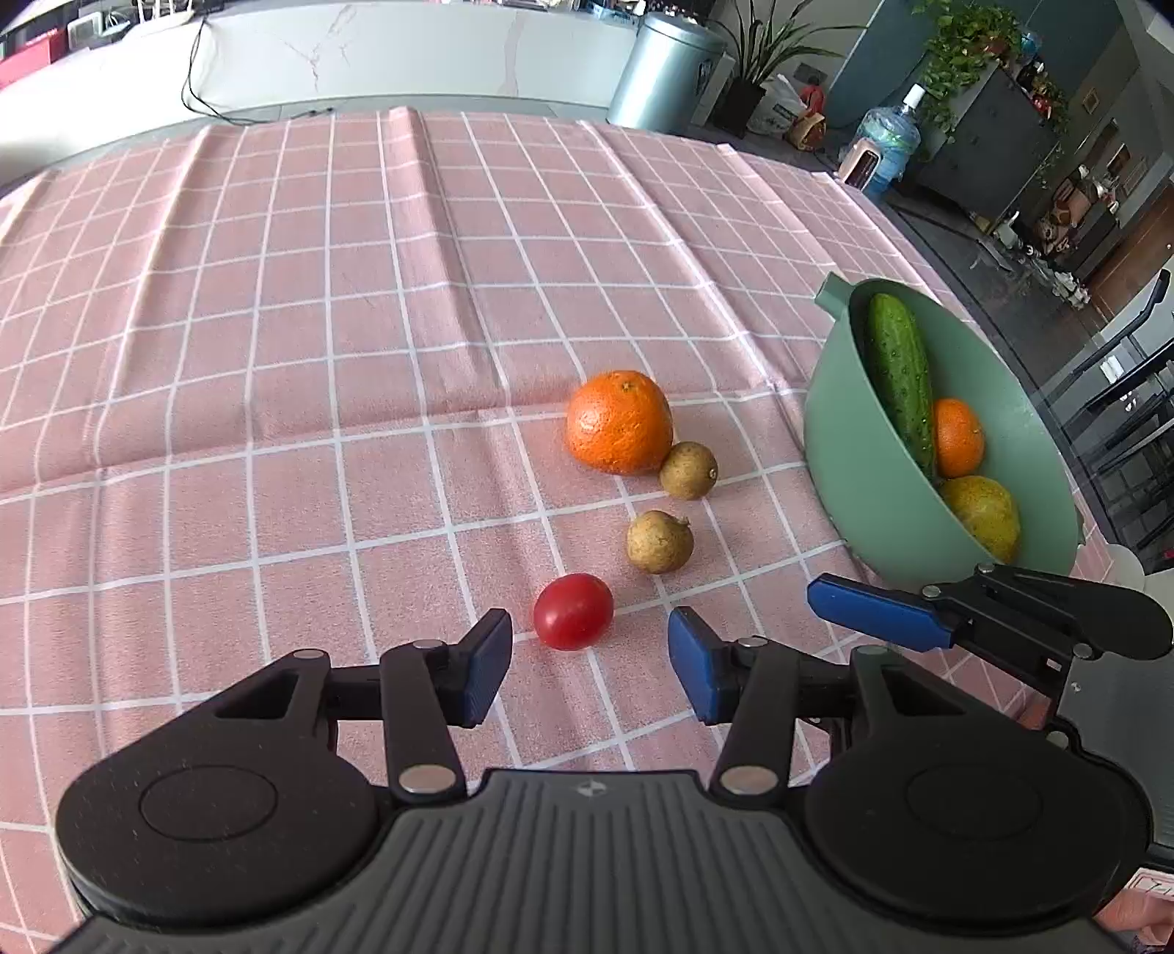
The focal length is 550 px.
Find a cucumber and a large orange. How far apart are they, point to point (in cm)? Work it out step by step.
Cucumber: pixel (899, 369), depth ~ 25.2 cm
Large orange: pixel (617, 419), depth ~ 21.4 cm
Difference in the image plane ~ 15.7 cm
Depth difference = 25.2 - 21.4 = 3.8 cm
Distance = sqrt(difference in the image plane**2 + depth difference**2) = sqrt(15.7**2 + 3.8**2) = 16.2 cm
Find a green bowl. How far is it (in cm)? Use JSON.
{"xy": [890, 514], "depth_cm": 20.8}
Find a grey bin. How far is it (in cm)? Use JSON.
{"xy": [674, 57], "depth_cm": 114.2}
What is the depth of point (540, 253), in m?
0.306
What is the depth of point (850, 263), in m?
0.449
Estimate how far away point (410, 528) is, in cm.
20.1
